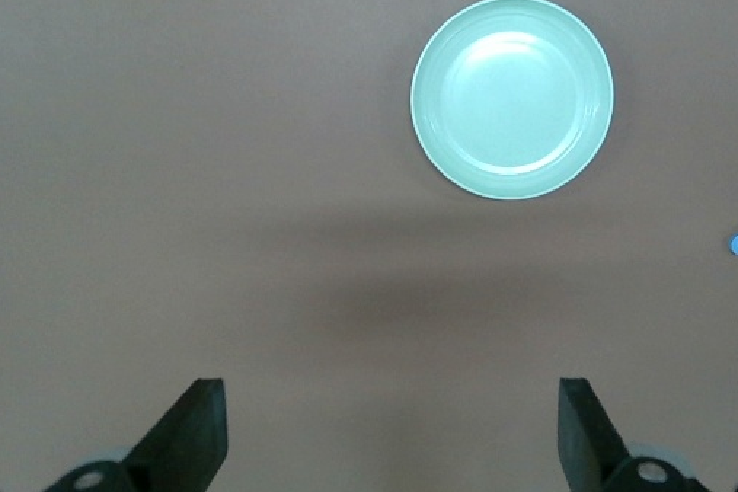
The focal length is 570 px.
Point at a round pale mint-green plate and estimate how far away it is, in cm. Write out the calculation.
Position in the image: (514, 77)
Edges: (411, 97), (612, 97)
Apparent size = 612 − 411 = 201 px
Actual size ≈ 19.6 cm
Distance from the camera = focal length × actual size ÷ apparent size = 570 × 19.6 ÷ 201 = 55.6 cm
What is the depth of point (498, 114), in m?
0.570
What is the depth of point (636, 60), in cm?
56.7
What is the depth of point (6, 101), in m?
0.578
